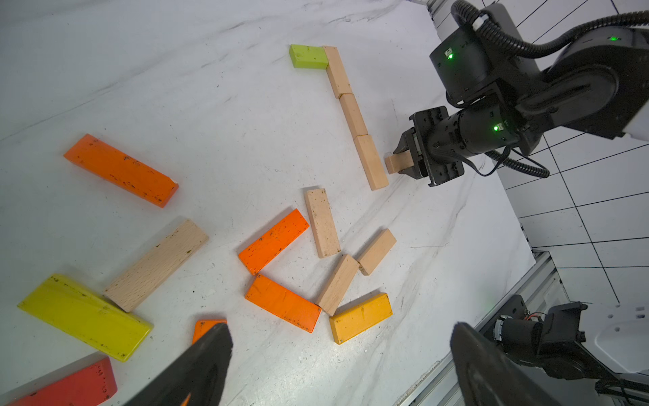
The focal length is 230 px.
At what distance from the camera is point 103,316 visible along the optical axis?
0.653 feet

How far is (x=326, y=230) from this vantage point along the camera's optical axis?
31.4 cm

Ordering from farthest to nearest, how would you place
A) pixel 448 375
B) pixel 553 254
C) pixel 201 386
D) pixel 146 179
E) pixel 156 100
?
pixel 553 254, pixel 448 375, pixel 156 100, pixel 146 179, pixel 201 386

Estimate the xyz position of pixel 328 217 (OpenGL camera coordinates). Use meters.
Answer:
(-0.007, -0.018, -0.319)

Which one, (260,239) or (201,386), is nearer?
(201,386)

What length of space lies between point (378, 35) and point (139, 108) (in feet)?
1.516

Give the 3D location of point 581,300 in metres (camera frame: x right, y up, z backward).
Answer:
(0.603, -0.222, -0.553)

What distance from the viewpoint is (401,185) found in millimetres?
416

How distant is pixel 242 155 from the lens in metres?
0.301

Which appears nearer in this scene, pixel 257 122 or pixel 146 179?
pixel 146 179

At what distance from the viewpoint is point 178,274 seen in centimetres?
24.1

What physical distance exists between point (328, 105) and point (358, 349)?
35.1 cm

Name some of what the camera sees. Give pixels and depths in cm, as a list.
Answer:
- loose blocks (278, 240): 28.1 cm
- yellow block (84, 316): 19.4 cm
- red block (70, 386): 18.3 cm

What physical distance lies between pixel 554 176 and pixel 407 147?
455mm

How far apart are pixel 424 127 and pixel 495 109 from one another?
0.100 m

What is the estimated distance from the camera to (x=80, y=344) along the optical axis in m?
0.199

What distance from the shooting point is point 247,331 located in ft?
0.839

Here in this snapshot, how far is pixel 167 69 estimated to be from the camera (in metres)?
0.285
